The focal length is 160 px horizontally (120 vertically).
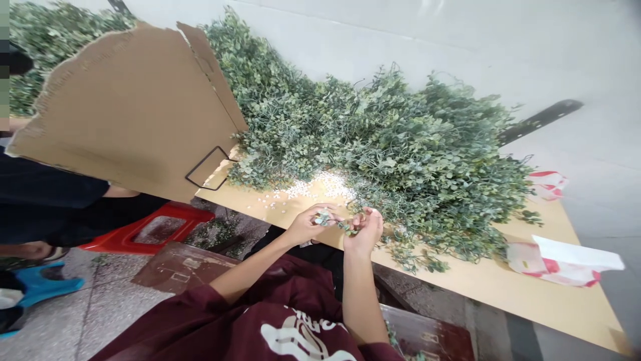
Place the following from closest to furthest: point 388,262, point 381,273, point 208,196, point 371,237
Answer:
1. point 371,237
2. point 388,262
3. point 208,196
4. point 381,273

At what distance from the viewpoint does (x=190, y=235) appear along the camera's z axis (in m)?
1.105

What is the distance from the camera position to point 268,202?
0.462 metres

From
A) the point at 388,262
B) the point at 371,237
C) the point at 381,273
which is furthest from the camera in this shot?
the point at 381,273

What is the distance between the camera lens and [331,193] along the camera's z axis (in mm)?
494

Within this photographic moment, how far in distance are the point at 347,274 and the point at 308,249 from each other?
25.8 centimetres

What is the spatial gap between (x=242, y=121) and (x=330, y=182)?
0.373 meters

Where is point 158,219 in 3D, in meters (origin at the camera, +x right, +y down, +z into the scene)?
(-1.162, 0.389, 1.191)

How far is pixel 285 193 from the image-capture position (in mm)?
482

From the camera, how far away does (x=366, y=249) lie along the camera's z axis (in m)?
0.325

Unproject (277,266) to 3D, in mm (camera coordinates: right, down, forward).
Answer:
(-105, 335, 468)

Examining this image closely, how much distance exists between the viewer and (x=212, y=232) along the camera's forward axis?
1107mm

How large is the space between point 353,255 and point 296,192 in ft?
0.860

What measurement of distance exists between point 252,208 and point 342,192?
27.4cm

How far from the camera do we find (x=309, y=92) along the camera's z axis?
21.51 inches

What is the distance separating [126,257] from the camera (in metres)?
1.027

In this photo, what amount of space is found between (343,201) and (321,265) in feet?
0.886

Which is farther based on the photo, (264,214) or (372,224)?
(264,214)

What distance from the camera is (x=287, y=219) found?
0.439 metres

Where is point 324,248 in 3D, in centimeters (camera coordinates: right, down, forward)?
(3.7, 31.4, 56.0)

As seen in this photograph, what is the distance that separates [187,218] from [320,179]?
3.062 feet

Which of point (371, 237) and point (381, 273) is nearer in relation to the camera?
point (371, 237)
